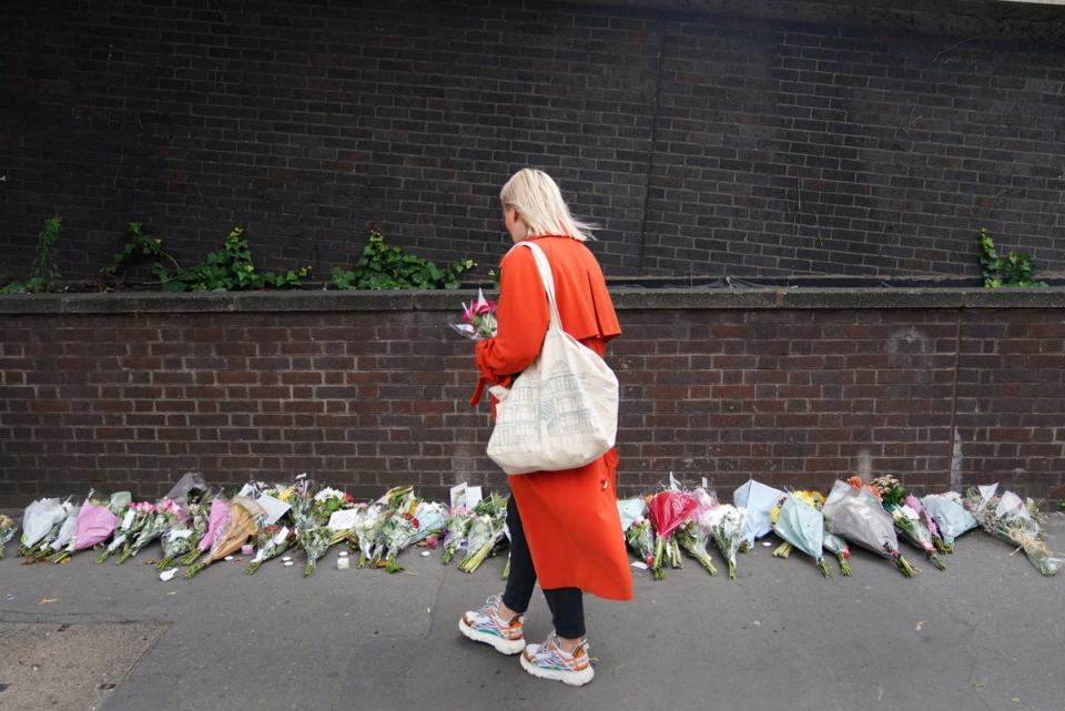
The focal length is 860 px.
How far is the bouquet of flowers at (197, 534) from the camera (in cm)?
445.3
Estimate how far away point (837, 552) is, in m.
4.348
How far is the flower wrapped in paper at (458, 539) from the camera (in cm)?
446.1
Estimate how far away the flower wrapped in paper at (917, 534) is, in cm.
446.1
